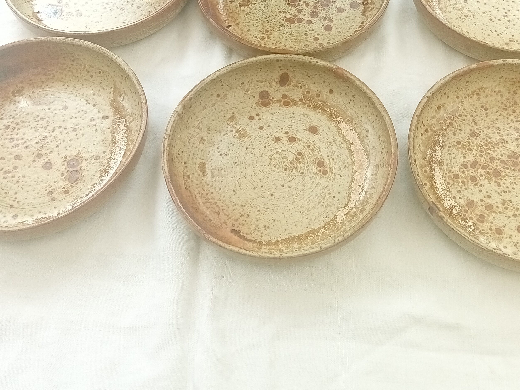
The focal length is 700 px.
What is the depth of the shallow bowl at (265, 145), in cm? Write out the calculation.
Endpoints: (162, 153), (398, 153)
Real span: about 20.5 cm
Span in the image = 398 - 162 = 236 px
Distance = focal length * real span / span in the image = 700 * 20.5 / 236 = 60.8 cm
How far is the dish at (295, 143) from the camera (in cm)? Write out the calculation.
Endpoints: (162, 155), (397, 155)
Real span: about 20.5 cm
Span in the image = 397 - 162 = 235 px
Distance = focal length * real span / span in the image = 700 * 20.5 / 235 = 61.1 cm
